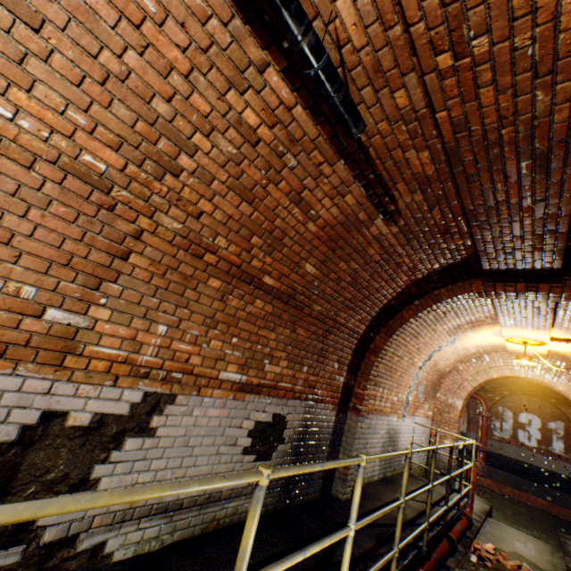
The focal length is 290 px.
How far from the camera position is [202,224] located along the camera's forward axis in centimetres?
244

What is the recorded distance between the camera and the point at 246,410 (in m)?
3.25

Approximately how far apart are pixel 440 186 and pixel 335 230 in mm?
1109

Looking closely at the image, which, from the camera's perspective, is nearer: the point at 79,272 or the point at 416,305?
the point at 79,272

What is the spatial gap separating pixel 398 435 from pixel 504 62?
7420 mm

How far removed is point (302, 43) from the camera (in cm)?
142

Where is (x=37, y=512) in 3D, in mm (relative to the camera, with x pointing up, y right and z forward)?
(-640, -698, 805)

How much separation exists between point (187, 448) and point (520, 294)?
482 centimetres

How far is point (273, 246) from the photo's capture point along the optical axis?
295 cm

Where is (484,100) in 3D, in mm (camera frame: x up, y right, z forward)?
(1224, 1318, 1888)

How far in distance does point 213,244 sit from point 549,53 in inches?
98.4

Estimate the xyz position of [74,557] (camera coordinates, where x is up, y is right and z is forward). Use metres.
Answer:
(-1.96, -1.52, 2.06)

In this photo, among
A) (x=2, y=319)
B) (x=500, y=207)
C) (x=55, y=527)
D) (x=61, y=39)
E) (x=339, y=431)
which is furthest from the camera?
(x=339, y=431)

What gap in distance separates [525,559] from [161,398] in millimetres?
9373

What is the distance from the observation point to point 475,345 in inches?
314

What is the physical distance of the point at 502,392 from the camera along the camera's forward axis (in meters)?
18.8

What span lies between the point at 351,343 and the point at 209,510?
116 inches

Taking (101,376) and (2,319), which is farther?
(101,376)

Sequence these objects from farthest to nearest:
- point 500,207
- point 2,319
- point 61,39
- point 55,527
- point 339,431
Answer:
point 339,431 → point 500,207 → point 55,527 → point 2,319 → point 61,39

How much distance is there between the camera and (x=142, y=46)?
1641 mm

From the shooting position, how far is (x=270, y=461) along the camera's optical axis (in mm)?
3537

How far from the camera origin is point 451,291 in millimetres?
4699

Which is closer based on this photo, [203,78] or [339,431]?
[203,78]
